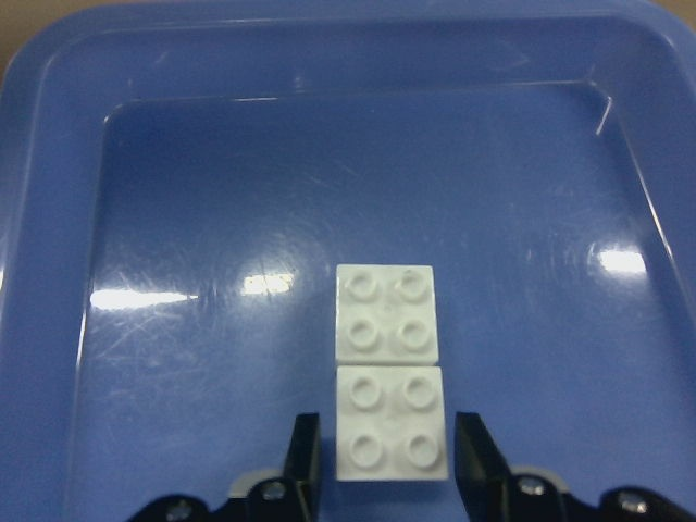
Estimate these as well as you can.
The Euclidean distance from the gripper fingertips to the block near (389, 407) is 1.8 centimetres.
